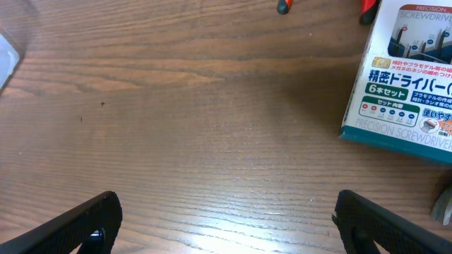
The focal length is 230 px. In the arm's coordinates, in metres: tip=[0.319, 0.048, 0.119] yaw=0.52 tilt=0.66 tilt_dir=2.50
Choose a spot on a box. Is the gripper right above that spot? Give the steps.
Box: pixel (397, 118)
Where the gripper would land: (265, 184)
Gap right in the image: about 0.106 m
Gap up in the image: about 0.054 m
Image right, in the arm's axes = (cos(yaw), sin(yaw)) = (cos(0.52), sin(0.52)) = (0.868, 0.497)
Image up, in the arm's axes = (-sin(yaw), cos(yaw)) = (-0.497, 0.868)
Move = gap right * image right + gap up * image up = 0.106 * (0.868, 0.497) + 0.054 * (-0.497, 0.868) = (0.065, 0.100) m
New position = tip + move = (0.319, 0.048) + (0.065, 0.100) = (0.384, 0.148) m
Length of the move = sqrt(0.065^2 + 0.100^2) = 0.119 m
Lined up (within 0.02 m)? 0.119 >= 0.02, so no
